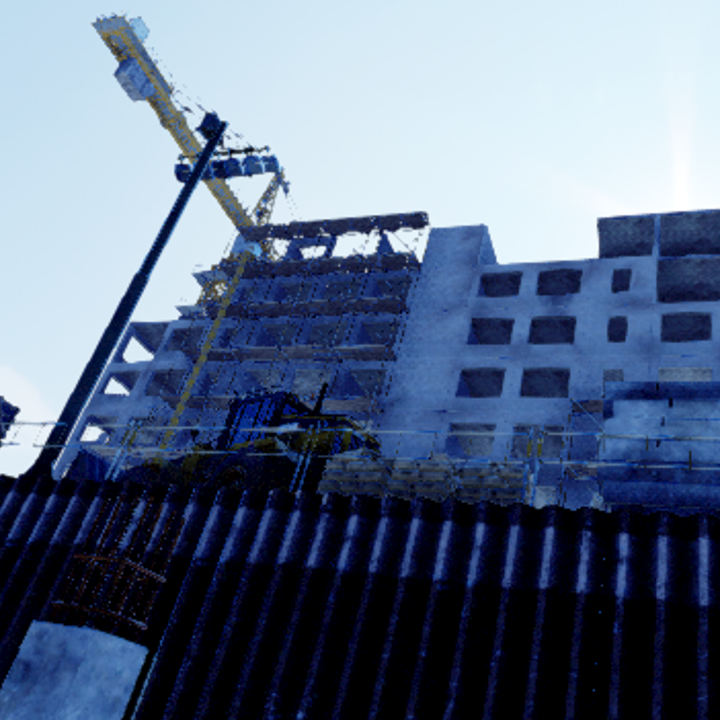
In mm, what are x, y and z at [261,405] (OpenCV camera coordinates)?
(-2366, 1209, 16998)

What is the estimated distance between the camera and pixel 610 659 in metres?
7.26

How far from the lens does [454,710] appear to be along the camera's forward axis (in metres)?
7.63

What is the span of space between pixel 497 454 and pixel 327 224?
24689mm

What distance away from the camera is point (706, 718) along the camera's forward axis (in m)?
6.47

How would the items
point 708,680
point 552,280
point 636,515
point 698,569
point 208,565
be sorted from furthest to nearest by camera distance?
1. point 552,280
2. point 208,565
3. point 636,515
4. point 698,569
5. point 708,680

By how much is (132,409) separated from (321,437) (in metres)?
39.2

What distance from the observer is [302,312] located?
49186mm

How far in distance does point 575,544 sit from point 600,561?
0.39 meters

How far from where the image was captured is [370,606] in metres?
8.96

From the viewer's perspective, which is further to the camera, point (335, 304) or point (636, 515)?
point (335, 304)

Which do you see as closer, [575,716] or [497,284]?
[575,716]

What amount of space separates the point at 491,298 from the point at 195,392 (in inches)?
855

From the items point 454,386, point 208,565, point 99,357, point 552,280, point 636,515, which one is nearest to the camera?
point 636,515

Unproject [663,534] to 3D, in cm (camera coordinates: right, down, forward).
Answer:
(398, 227, 791)

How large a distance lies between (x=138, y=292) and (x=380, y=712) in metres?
12.0

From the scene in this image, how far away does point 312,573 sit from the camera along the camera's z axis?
9608 millimetres

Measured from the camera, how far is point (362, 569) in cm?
947

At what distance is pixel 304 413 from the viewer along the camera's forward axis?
1595 cm

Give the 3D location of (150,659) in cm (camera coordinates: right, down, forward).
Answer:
(-310, 452, 993)

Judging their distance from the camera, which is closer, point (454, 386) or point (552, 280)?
point (454, 386)

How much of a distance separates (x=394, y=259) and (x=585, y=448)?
20.3 metres

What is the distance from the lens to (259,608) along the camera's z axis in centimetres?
974
